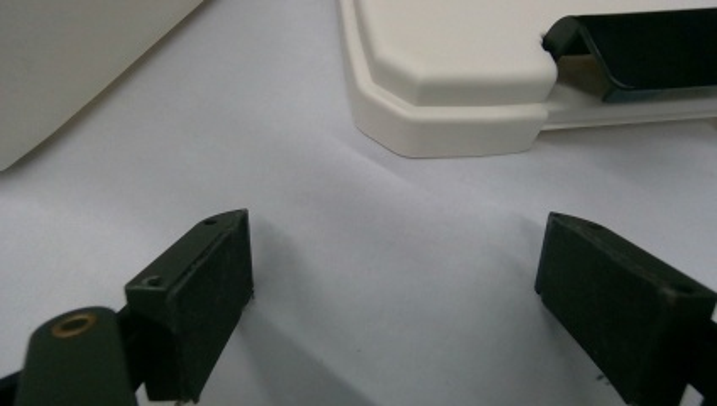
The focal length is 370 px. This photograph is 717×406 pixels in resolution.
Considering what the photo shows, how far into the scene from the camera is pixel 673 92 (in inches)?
3.54

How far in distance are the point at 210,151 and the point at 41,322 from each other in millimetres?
66

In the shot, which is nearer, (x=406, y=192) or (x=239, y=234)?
(x=239, y=234)

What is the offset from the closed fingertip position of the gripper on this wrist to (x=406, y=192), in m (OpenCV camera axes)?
(0.007, -0.010, 0.008)

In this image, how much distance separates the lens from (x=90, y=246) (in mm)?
110

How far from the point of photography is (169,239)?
11.1 cm

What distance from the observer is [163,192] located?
12.0 centimetres

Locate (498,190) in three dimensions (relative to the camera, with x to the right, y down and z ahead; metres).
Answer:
(0.046, -0.004, 0.121)

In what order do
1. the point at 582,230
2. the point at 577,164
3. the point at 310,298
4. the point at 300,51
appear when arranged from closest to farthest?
the point at 582,230 → the point at 310,298 → the point at 577,164 → the point at 300,51

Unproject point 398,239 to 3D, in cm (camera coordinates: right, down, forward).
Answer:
(1.2, 1.1, 11.3)

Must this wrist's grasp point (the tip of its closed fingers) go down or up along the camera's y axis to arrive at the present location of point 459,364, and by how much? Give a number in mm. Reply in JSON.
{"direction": "down", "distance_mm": 36}

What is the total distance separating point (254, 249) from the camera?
0.367ft

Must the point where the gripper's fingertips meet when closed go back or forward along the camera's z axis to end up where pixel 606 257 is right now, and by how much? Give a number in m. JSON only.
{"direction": "back", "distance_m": 0.044}

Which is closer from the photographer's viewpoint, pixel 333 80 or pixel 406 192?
pixel 406 192

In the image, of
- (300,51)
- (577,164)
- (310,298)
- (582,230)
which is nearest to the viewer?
(582,230)

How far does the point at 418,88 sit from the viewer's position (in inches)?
4.22

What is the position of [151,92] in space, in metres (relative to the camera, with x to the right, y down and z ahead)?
(-0.079, -0.042, 0.140)

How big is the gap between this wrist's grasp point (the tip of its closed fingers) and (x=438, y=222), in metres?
0.017

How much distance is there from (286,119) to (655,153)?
13.2 centimetres

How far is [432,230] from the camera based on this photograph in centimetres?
11.5

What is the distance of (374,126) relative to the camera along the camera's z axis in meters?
0.124

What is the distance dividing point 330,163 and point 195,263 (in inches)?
2.67

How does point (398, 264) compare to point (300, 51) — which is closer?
point (398, 264)

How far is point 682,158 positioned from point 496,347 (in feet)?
0.323

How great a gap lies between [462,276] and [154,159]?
10.8 cm

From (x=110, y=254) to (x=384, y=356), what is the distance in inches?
3.38

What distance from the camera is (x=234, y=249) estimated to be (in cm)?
7.9
